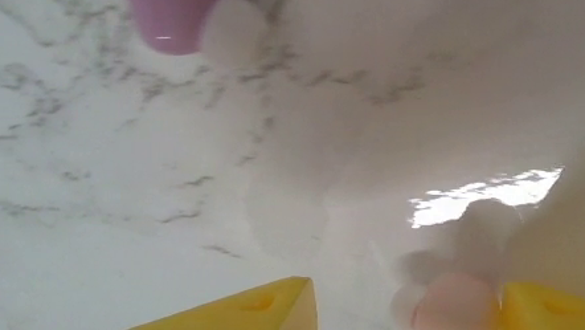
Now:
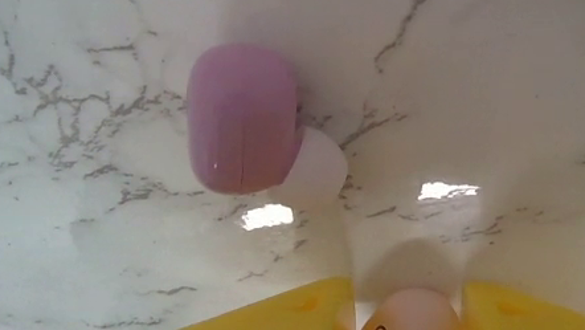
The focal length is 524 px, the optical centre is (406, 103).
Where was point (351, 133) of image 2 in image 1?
[275, 1]
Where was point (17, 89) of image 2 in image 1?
[66, 12]
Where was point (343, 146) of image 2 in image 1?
[273, 15]
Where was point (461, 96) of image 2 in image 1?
out of view
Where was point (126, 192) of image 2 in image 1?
[146, 91]
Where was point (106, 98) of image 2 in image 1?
[115, 7]
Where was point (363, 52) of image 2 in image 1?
out of view
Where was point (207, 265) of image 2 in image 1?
[213, 154]
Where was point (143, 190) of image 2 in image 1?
[156, 87]
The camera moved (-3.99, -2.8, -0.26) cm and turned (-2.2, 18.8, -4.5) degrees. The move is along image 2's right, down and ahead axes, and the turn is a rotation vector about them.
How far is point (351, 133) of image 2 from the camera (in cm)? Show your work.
Same point in image 1: (275, 1)
Lens distortion: small
Without the rotation = (275, 1) rotated by (2.2, -18.8, 4.5) degrees = (77, -57)
Parallax in x = 77 − 351 = -274 px
Pixels from centre = 77 − 406 = -329 px
Depth = (focal length × move right − pixels from centre × move ahead) / parallax = (524 × (-3.99) − (-329) × (-0.26)) / (-274) = (-2090.76 − 85.54) / (-274) = -2176.3 / (-274) = 7.9 cm
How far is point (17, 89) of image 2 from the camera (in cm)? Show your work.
Same point in image 1: (66, 12)
Lens distortion: small
Without the rotation = (66, 12) rotated by (2.2, -18.8, 4.5) degrees = (-251, -90)
Parallax in x = -251 − 17 = -268 px
Pixels from centre = -251 − 406 = -657 px
Depth = (focal length × move right − pixels from centre × move ahead) / parallax = (524 × (-3.99) − (-657) × (-0.26)) / (-268) = (-2090.76 − 170.82) / (-268) = -2261.58 / (-268) = 8.4 cm
